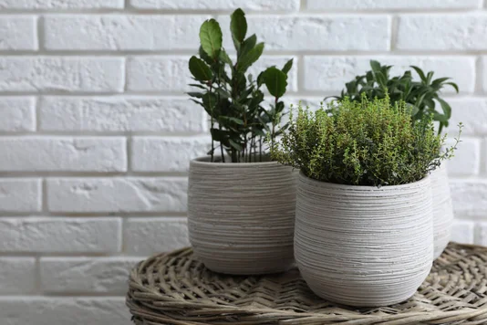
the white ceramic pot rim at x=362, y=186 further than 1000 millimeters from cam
no
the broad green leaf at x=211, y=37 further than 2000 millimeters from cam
no
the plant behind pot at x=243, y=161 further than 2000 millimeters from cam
no
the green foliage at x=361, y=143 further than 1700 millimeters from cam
no
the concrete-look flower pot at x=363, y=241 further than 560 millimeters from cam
yes
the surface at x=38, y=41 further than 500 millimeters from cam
yes
